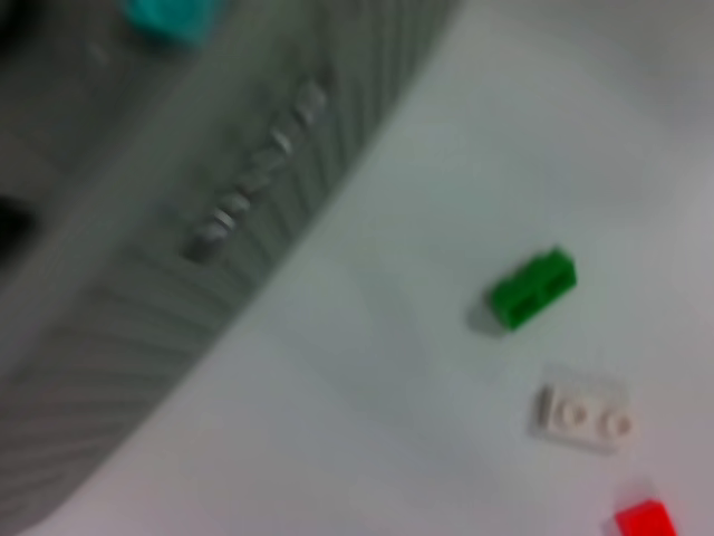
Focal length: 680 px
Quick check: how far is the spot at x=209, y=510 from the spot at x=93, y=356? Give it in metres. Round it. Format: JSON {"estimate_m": 0.12}
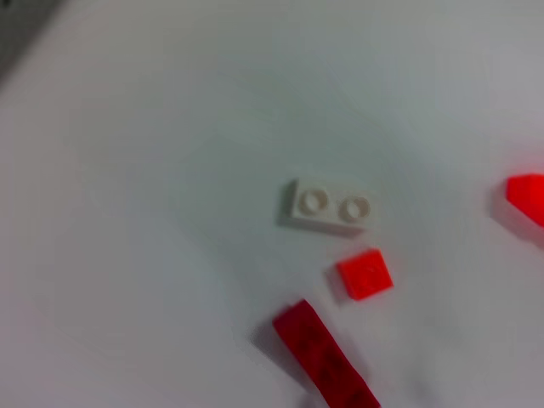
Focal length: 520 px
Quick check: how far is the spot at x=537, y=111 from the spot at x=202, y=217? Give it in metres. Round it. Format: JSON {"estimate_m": 0.14}
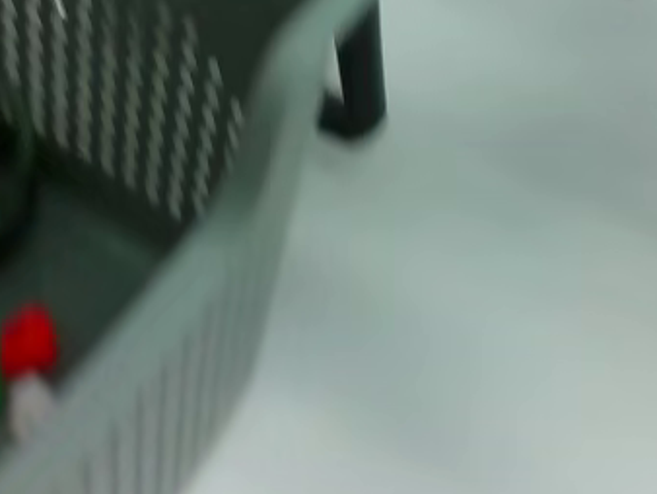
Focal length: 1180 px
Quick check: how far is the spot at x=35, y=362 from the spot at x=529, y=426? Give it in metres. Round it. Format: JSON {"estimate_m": 0.17}
